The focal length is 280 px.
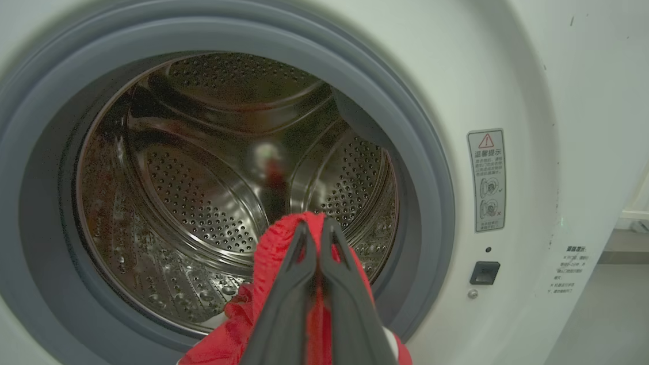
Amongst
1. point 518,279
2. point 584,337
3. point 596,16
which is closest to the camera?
point 596,16

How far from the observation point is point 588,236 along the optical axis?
0.208 metres

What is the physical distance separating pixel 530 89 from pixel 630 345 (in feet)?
3.829

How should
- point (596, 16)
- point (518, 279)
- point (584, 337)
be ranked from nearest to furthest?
point (596, 16), point (518, 279), point (584, 337)

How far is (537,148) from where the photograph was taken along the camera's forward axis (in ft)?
0.641

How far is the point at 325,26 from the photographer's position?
0.163 metres

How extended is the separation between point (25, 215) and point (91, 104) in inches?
3.68

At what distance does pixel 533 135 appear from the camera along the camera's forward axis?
0.193 m

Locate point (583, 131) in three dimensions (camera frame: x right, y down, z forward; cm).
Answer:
(17.2, -3.4, 18.0)

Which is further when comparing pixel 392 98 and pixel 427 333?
pixel 427 333

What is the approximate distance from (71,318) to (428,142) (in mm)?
307

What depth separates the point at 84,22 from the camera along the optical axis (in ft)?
0.474

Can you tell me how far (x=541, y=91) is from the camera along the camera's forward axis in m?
0.178

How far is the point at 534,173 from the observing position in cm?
20.3

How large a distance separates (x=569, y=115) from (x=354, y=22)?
0.149 meters

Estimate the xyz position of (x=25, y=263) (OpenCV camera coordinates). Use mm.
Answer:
(-211, 57, 187)

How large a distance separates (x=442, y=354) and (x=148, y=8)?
1.138 feet

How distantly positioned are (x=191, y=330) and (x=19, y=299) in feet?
0.494

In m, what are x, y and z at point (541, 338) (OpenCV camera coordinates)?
(0.199, 0.143, 0.239)

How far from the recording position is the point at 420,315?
23.7 cm

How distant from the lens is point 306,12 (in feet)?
0.521

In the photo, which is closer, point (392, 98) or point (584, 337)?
point (392, 98)
